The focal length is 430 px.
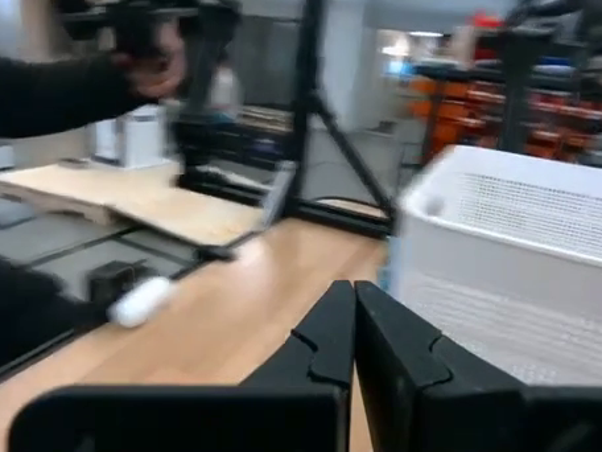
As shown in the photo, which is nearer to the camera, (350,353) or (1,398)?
(350,353)

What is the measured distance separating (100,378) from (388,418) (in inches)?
14.76

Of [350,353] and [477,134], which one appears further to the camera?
[477,134]

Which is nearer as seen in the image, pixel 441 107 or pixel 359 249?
pixel 359 249

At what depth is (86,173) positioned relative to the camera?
3.138 m

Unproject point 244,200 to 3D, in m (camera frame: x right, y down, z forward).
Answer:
(-0.111, -0.051, 0.854)

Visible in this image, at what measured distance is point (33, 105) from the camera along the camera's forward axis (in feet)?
1.719

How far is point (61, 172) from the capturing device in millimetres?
3110

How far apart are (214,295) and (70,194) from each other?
8.409ft

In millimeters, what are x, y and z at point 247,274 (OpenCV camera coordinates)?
(-72, 65, 583)

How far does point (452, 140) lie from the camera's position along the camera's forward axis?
7.781 ft

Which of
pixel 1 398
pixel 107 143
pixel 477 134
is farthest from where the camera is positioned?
pixel 107 143

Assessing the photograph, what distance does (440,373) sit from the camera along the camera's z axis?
0.198 ft

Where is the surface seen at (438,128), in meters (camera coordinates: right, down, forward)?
(0.785, -0.551, 2.410)

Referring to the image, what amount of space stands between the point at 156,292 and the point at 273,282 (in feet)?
0.521

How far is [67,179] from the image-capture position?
2.965 m

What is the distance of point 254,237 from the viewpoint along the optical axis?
2.299 ft

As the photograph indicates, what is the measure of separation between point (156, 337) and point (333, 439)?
0.439 m

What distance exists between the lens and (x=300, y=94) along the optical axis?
74.4 cm

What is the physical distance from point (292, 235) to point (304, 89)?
255 millimetres

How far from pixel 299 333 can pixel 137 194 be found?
2.941 metres

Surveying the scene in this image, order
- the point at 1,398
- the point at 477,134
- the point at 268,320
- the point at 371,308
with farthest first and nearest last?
the point at 477,134
the point at 268,320
the point at 1,398
the point at 371,308

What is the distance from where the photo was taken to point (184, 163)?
890 mm
